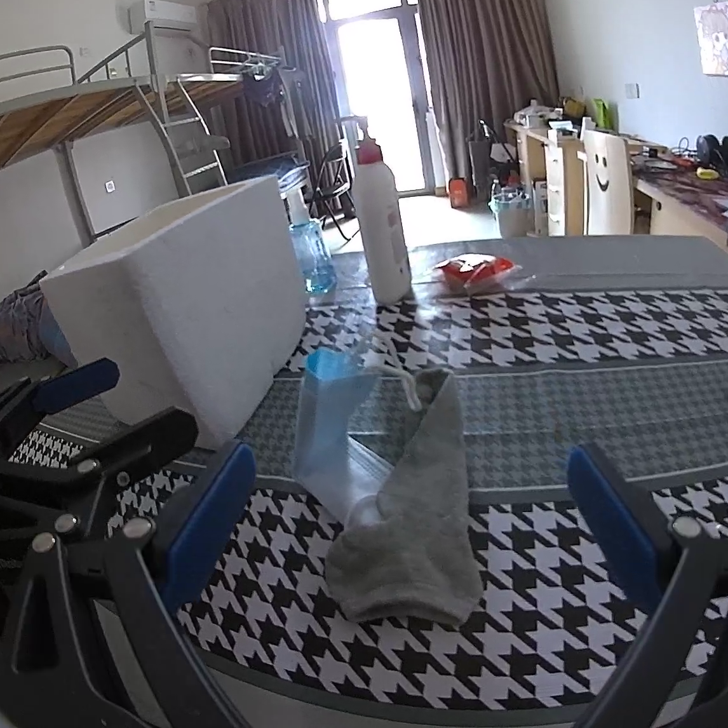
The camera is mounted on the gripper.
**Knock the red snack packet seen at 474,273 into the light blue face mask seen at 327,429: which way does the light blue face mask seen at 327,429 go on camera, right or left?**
left

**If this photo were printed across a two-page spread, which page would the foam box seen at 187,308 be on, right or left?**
left

